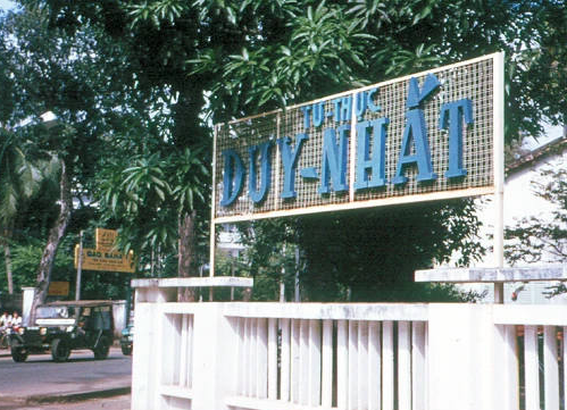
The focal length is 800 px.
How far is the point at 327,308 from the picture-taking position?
6.11 meters

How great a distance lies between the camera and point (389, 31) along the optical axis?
8307 millimetres

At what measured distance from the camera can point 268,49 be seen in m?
7.62

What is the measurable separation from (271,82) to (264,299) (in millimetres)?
10803

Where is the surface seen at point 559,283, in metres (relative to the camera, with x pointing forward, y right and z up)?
(15.17, 5.27, -1.50)

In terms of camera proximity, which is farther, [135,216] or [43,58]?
[43,58]

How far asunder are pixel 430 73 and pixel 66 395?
1078cm

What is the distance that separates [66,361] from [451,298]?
18120 millimetres

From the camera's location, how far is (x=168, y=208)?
8836mm

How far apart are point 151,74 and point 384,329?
5.00 m

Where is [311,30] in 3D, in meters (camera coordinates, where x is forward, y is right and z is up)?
(7.38, 0.26, 1.63)

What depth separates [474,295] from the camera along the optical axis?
1245cm

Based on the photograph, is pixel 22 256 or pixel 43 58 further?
pixel 22 256

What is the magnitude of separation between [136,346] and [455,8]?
188 inches

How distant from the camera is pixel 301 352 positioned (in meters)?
6.46

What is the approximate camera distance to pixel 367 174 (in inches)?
254

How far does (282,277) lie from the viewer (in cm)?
1453

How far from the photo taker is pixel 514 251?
53.0 feet

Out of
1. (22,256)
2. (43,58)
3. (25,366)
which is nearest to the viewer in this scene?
(25,366)

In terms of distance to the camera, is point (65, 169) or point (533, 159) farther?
point (65, 169)

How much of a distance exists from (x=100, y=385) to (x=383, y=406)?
12837 mm

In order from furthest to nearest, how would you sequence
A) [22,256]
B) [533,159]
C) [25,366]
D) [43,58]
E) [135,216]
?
[22,256]
[43,58]
[25,366]
[533,159]
[135,216]

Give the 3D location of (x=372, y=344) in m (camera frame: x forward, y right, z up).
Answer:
(5.84, 0.65, -1.02)
